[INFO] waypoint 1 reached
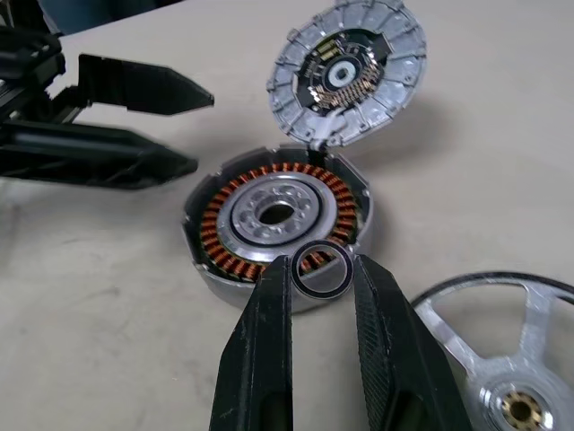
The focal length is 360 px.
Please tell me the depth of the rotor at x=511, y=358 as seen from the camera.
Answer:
114 mm
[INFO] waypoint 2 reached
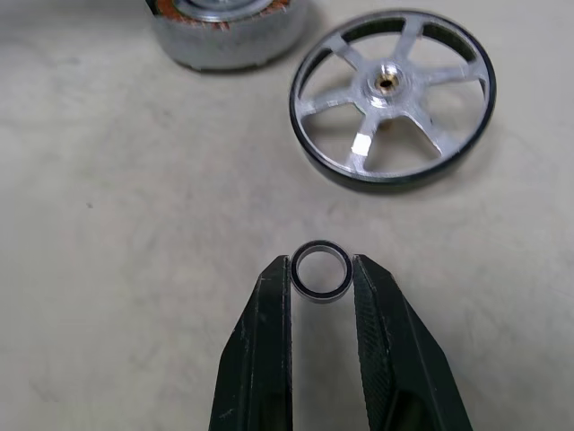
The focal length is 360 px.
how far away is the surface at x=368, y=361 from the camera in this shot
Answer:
78 mm
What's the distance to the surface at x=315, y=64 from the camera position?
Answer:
153 mm
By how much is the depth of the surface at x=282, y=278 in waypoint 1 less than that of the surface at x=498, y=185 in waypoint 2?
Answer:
57 mm
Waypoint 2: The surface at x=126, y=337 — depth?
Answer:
119 mm
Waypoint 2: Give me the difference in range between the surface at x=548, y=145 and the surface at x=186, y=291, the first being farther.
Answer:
26 mm
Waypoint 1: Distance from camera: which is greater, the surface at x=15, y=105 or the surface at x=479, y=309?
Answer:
The surface at x=15, y=105
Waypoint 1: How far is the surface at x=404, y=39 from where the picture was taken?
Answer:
175 mm
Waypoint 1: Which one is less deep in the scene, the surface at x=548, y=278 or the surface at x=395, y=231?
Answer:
The surface at x=548, y=278
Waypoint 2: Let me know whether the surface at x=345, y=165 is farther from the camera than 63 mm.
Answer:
Yep
